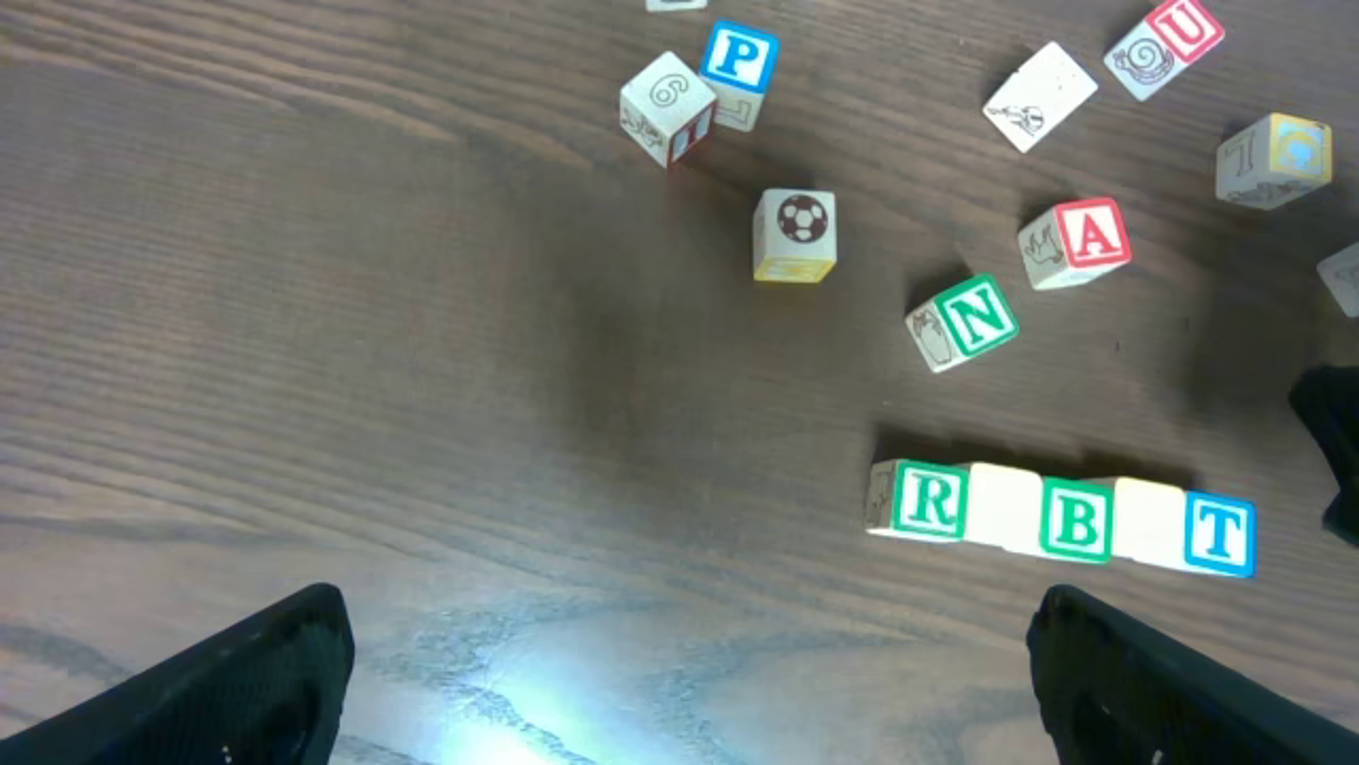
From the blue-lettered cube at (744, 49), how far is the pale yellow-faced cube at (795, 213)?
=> approximately 3 in
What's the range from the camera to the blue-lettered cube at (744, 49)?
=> approximately 12 in
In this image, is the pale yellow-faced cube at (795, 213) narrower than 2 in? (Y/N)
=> Y
